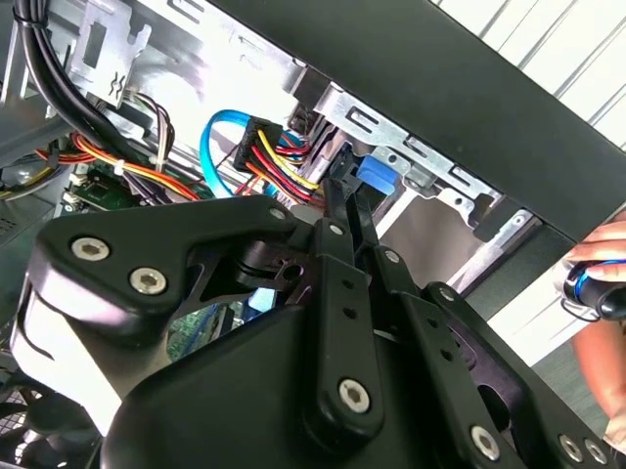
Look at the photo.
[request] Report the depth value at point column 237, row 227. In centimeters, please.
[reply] 10
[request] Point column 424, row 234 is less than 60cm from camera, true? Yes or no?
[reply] yes
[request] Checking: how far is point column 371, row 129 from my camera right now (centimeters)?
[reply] 14
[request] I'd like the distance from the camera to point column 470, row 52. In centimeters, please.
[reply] 12
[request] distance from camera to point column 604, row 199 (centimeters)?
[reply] 15
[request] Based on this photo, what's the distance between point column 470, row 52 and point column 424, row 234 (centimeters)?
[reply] 16
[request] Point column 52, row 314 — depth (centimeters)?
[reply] 7
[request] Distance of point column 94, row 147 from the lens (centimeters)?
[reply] 22
